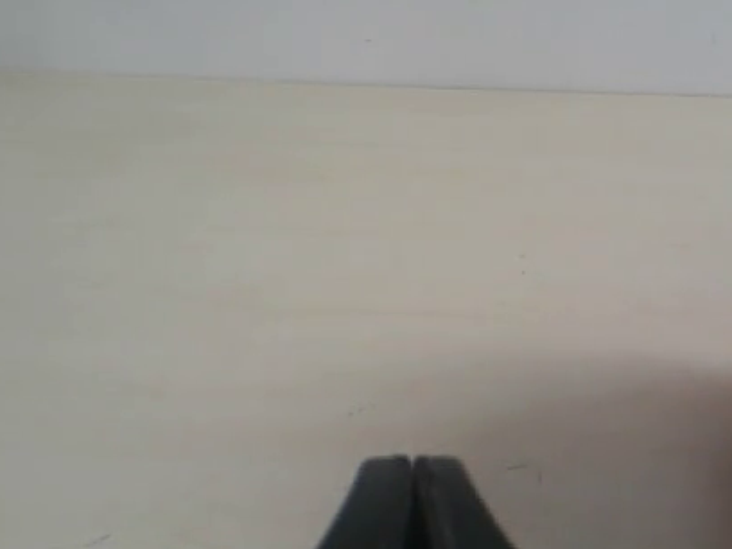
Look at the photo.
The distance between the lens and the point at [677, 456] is 0.359 m.
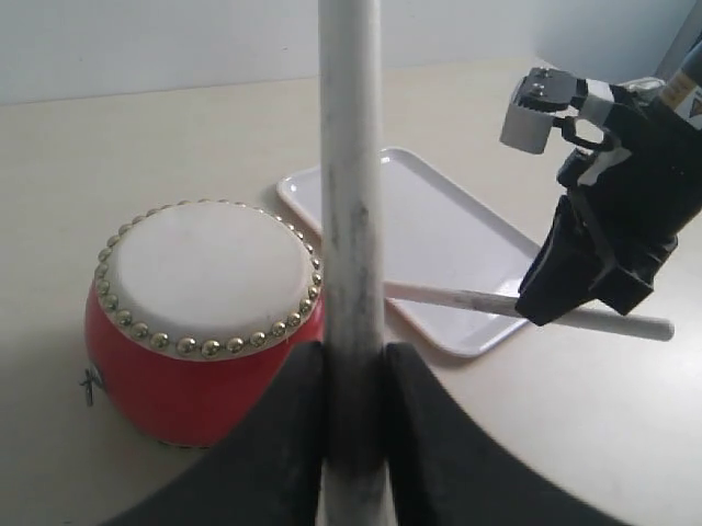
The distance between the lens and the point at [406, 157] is 0.636 m.
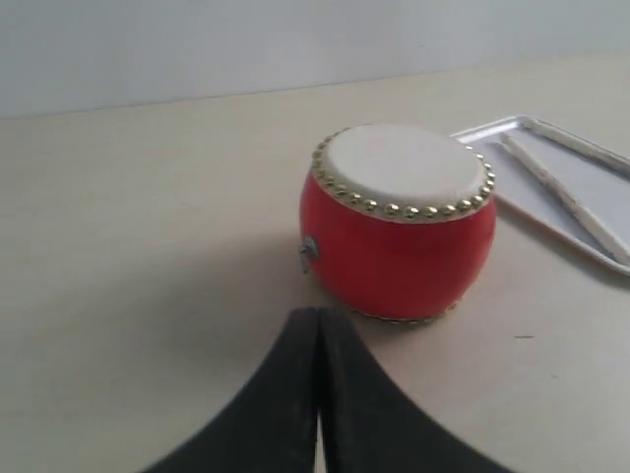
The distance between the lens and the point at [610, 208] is 0.479 m.
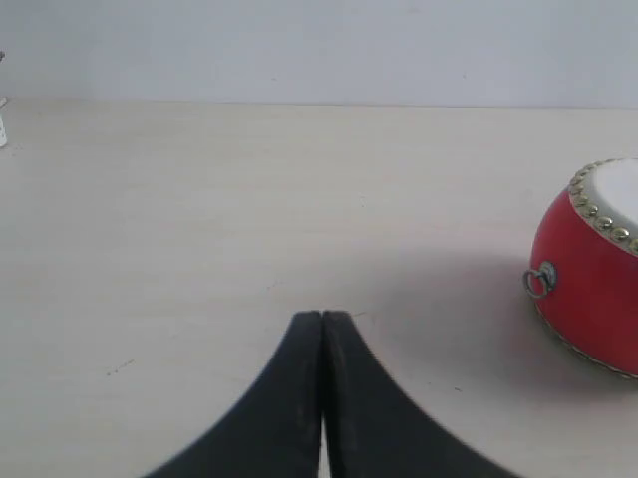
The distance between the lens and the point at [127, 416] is 0.289 m.
